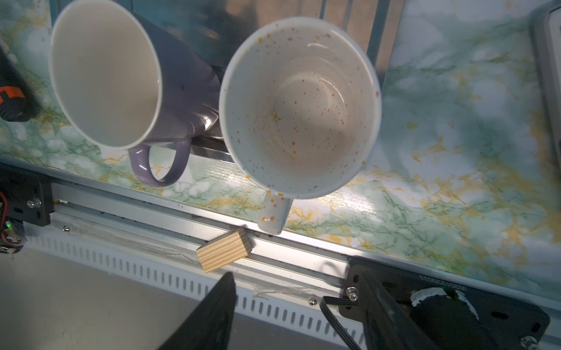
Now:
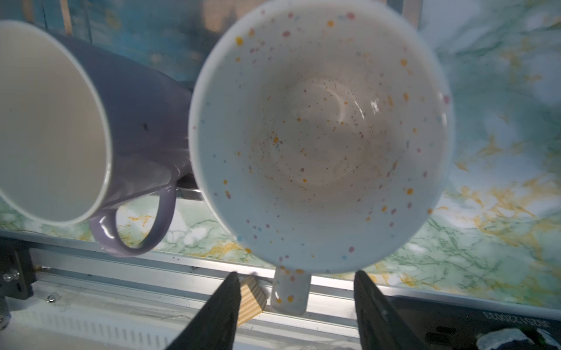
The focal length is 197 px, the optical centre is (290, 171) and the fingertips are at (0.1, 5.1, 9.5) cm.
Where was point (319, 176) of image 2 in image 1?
[306, 150]
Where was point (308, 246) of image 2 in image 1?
[288, 184]
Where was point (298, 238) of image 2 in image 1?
[280, 180]
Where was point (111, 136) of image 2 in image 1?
[161, 89]
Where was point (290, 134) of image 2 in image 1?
[288, 113]
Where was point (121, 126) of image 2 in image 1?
[167, 84]
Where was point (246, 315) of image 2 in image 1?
[234, 256]
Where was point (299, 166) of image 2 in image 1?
[291, 140]
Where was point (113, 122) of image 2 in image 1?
[163, 80]
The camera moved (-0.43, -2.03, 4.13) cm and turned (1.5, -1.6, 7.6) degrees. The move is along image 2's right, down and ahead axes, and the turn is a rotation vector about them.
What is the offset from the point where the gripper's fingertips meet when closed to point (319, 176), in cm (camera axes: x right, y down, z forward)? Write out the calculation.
In image 1: (306, 150)
Lens distortion: small, but non-square pixels can throw off triangulation
Depth by eye ≈ 15.5 cm
Right of the camera = (x - centre x) · depth / focal length = (319 - 290) · 15.5 / 197 = 2.3 cm
Down from the camera = (y - centre y) · depth / focal length = (176 - 171) · 15.5 / 197 = 0.4 cm
From the fingertips = (right, down, depth) - fingertips = (2.3, 0.4, 15.5) - (0.1, 5.1, 9.5) = (2.2, -4.7, 6.0) cm
Between the fingers? no
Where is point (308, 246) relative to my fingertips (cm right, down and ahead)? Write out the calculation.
In image 1: (288, 184)
Lens distortion: small
Without the rotation = (288, 184) rotated by (-1.5, 1.6, -7.6) degrees = (296, 189)
Parallax in y = 189 - 246 = -57 px
Pixels from centre = 189 - 171 = 18 px
Depth = (focal length · move down - pixels from centre · move ahead) / parallax = (197 · (-2.03) - 18 · 4.13) / (-57) = (-399.91 - 74.34) / (-57) = -474.25 / (-57) = 8.3 cm
Right of the camera ≈ 0.7 cm
Down from the camera ≈ 3.0 cm
From the fingertips = (right, down, depth) - fingertips = (0.7, 3.0, 8.3) - (0.1, 5.1, 9.5) = (0.6, -2.1, -1.2) cm
Between the fingers? no
